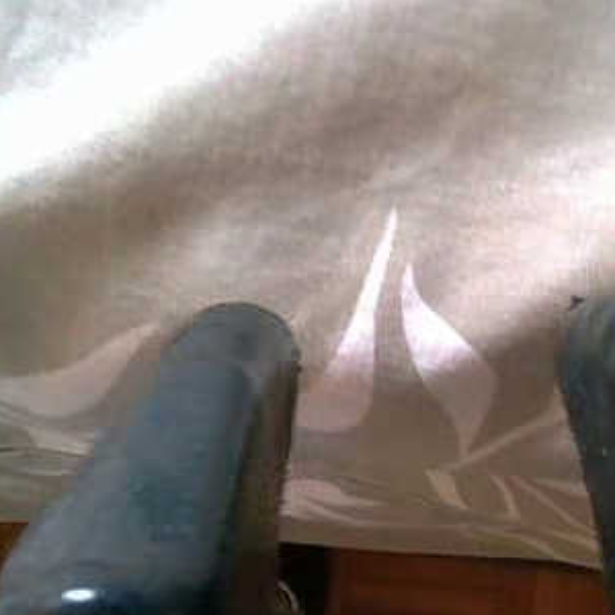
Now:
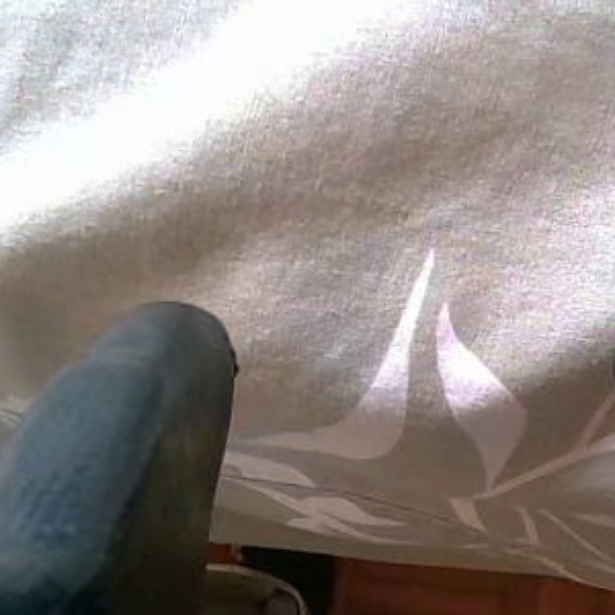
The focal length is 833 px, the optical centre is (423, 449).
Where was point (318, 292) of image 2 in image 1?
[282, 257]
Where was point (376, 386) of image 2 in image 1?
[342, 353]
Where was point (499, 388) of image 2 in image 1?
[466, 350]
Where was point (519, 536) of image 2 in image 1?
[500, 512]
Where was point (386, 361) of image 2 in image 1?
[351, 327]
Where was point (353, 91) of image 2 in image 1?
[310, 52]
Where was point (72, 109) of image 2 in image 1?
[28, 80]
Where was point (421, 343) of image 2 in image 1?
[386, 307]
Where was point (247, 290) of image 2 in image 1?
[210, 257]
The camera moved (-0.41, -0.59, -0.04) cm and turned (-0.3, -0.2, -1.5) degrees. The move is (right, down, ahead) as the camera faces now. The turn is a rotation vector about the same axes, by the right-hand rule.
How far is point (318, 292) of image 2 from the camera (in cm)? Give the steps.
Same point in image 1: (282, 257)
Lens distortion: small
Corrected for the turn = (282, 257) rotated by (0.3, 0.2, 1.5) degrees = (290, 249)
Parallax in y = 249 − 292 = -43 px
Pixels from centre = 249 − 449 = -200 px
Depth = (focal length × move down − pixels from centre × move ahead) ÷ parallax = (833 × (-0.59) − (-200) × (-0.04)) ÷ (-43) = (-491.47 − 8) ÷ (-43) = -499.47 ÷ (-43) = 11.6 cm
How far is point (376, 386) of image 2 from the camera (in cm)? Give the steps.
Same point in image 1: (342, 353)
Lens distortion: small
Corrected for the turn = (342, 353) rotated by (0.3, 0.2, 1.5) degrees = (347, 347)
Parallax in y = 347 − 386 = -39 px
Pixels from centre = 347 − 449 = -102 px
Depth = (focal length × move down − pixels from centre × move ahead) ÷ parallax = (833 × (-0.59) − (-102) × (-0.04)) ÷ (-39) = (-491.47 − 4.08) ÷ (-39) = -495.55 ÷ (-39) = 12.7 cm
